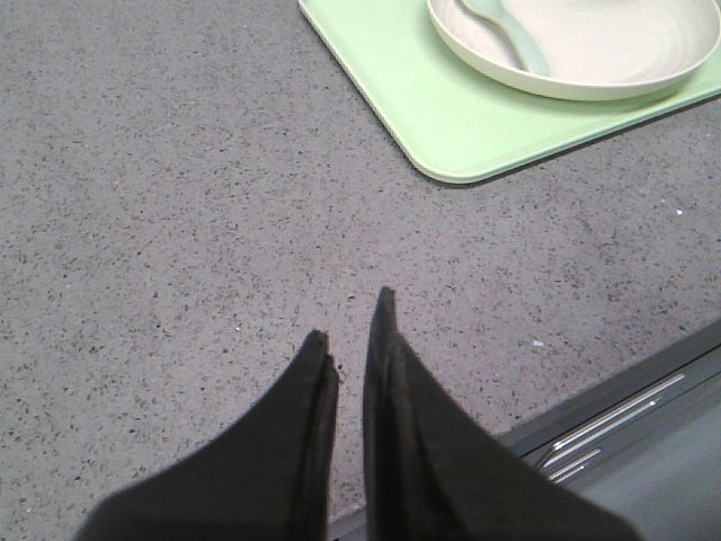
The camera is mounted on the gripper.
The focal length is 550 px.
**Who's farther from the camera here, the spot at pixel (593, 64) or the spot at pixel (313, 388)?**
spot at pixel (593, 64)

**Figure out whether the spot at pixel (572, 356) or the spot at pixel (251, 194) is nearer the camera.**
spot at pixel (572, 356)

**Depth to the spot at pixel (249, 276), please. I need it in cm.**
31.3

**Check which of the spot at pixel (28, 283) and the spot at pixel (430, 427) is farther from the camera.**
spot at pixel (28, 283)

**Determine the distance from the spot at pixel (430, 427) to the spot at pixel (249, 276). I need it in cm.**
24.4

